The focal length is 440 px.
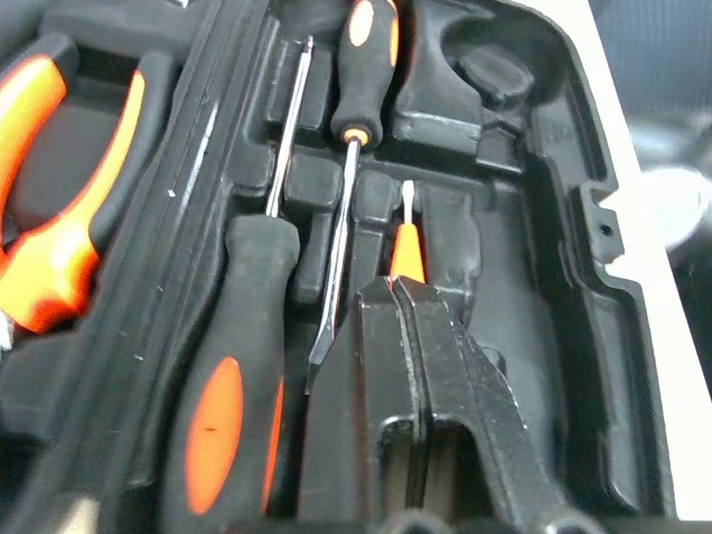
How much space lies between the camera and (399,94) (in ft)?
0.559

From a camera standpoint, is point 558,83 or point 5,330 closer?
point 5,330

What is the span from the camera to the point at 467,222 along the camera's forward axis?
0.147 meters

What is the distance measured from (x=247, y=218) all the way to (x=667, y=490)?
0.443 ft

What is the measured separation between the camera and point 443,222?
0.478 feet

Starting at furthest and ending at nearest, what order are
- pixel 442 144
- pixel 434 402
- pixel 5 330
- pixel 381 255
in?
1. pixel 442 144
2. pixel 381 255
3. pixel 5 330
4. pixel 434 402

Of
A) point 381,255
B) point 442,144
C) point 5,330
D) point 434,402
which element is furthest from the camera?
point 442,144

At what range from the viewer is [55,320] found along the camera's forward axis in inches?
4.45

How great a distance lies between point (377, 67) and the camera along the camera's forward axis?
174 millimetres

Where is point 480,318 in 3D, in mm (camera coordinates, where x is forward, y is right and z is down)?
(152, 43, 18)

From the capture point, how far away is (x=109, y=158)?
0.425 ft

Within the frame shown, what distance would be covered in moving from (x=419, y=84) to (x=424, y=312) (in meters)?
0.129

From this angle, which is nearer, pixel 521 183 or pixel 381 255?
pixel 381 255

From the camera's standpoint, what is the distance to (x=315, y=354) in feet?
0.396

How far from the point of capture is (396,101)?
169 mm

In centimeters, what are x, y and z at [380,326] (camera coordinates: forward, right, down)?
(7.1, 0.4, 0.9)

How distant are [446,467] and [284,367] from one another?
0.068m

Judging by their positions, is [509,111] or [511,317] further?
[509,111]

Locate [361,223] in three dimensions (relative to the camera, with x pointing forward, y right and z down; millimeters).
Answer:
(142, 2, -14)

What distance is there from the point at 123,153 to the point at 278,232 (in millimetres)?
52

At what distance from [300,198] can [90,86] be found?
0.091m

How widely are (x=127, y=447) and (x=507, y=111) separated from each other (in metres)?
0.182

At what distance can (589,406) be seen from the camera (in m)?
0.134
